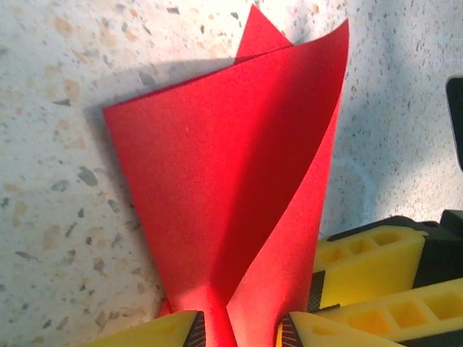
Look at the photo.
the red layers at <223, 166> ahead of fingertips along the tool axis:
2 centimetres.
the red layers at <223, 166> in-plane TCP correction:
Left by 1 centimetre, up by 4 centimetres.
